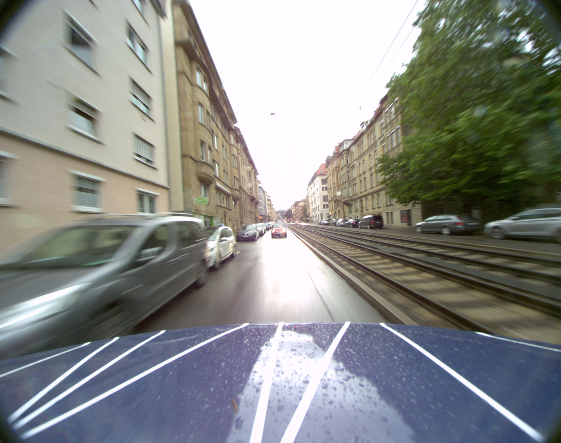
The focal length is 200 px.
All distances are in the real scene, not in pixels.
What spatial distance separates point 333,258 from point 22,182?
31.9ft

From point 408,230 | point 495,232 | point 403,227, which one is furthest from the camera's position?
point 403,227

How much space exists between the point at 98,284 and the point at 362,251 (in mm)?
9145

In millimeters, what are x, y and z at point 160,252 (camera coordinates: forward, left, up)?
(3594, 2209, -516)

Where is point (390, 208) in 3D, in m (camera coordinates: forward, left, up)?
(28.94, -16.08, 2.25)

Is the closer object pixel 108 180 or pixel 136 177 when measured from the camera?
pixel 108 180

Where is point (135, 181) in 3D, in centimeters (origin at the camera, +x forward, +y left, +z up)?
(942, 700, 200)

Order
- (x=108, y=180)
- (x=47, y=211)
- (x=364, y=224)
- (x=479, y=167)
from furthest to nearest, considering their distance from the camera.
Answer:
(x=364, y=224)
(x=479, y=167)
(x=108, y=180)
(x=47, y=211)

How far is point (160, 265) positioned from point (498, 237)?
50.0 ft

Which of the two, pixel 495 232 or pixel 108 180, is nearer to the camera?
pixel 108 180

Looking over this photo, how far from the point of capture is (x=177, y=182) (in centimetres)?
1509

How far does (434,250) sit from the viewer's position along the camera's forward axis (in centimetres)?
840

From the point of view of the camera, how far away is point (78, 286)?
217 centimetres

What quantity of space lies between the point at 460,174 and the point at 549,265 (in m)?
12.4

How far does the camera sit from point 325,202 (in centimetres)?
7863

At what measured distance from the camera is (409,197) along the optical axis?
16926 millimetres

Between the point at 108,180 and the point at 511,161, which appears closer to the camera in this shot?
the point at 108,180

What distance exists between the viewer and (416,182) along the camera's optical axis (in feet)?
56.1

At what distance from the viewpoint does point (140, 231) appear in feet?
10.6

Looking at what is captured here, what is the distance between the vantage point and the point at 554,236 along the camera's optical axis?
27.3ft

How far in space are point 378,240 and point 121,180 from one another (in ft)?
47.0

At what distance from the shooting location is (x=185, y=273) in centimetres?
401

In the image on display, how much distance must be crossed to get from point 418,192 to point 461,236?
4.96 m
